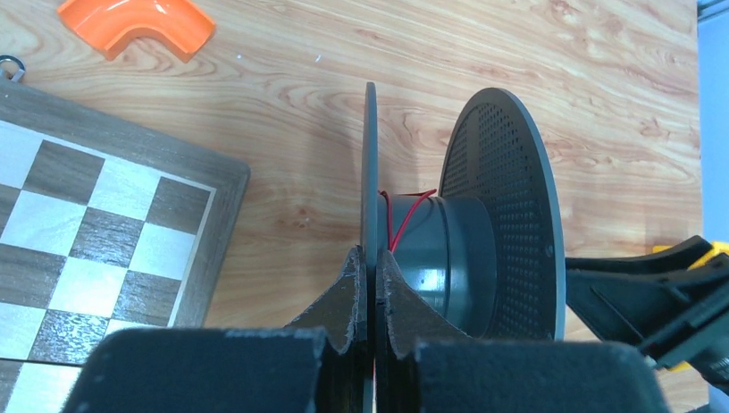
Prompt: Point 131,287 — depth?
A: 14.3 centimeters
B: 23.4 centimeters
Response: B: 23.4 centimeters

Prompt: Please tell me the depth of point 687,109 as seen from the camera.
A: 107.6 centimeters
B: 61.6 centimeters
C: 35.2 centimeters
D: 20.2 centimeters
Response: B: 61.6 centimeters

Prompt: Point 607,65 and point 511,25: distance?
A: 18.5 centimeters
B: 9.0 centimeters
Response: A: 18.5 centimeters

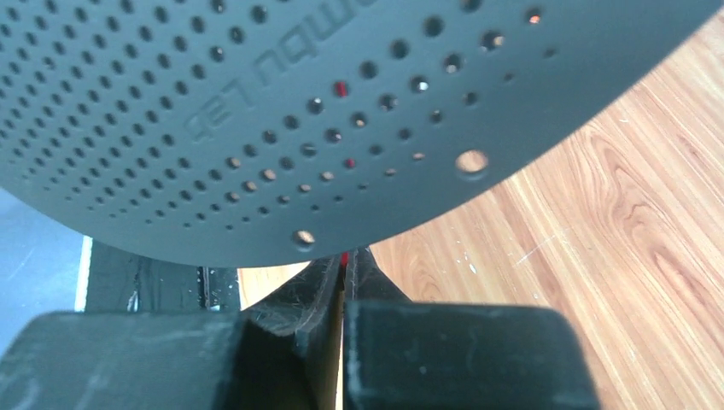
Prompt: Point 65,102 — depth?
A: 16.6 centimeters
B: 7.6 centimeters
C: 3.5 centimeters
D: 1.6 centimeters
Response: B: 7.6 centimeters

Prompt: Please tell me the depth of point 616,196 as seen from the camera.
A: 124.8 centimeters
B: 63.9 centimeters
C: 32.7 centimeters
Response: C: 32.7 centimeters

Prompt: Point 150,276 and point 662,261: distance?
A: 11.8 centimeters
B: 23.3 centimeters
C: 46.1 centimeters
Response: C: 46.1 centimeters

